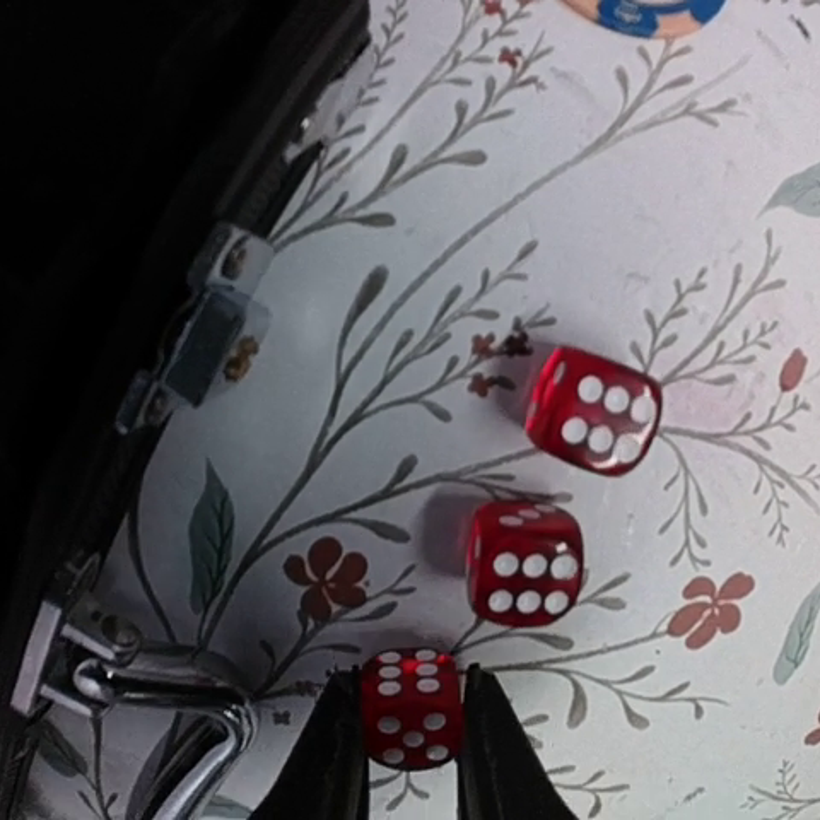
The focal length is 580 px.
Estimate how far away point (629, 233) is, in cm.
8.8
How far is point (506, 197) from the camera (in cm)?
8.7
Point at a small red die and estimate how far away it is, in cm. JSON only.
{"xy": [593, 417], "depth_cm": 7.7}
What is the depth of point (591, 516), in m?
0.095
